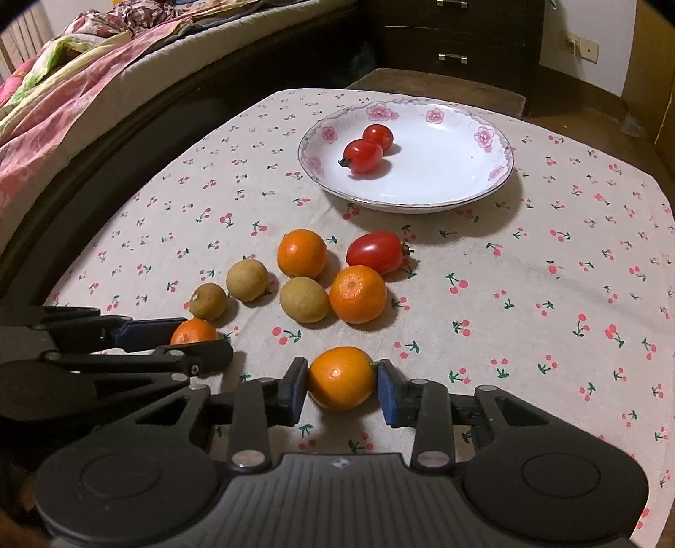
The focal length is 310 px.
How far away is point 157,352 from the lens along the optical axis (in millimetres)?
134

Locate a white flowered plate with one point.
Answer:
[484, 185]

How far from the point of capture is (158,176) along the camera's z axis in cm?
33.3

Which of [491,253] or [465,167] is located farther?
[465,167]

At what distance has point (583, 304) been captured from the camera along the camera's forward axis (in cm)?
17.3

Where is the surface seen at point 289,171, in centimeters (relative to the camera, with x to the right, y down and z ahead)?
(-5.0, -12.0, 29.2)

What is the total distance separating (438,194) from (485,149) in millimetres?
77

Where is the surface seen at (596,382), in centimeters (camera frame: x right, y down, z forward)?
(16.2, 5.6, 14.3)

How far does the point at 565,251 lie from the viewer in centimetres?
19.8

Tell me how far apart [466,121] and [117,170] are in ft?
1.401

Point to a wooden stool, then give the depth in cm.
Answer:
[438, 88], 40.5 cm

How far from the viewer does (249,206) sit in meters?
0.270

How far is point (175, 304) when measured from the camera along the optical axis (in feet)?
0.734

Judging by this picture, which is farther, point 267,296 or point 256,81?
point 256,81

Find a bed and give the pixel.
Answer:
(85,84)

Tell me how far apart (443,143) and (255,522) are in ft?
1.067

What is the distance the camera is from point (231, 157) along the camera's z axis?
32.8 centimetres

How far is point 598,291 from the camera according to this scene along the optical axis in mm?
174

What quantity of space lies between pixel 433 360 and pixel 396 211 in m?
0.102

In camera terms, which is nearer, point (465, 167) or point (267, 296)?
point (267, 296)
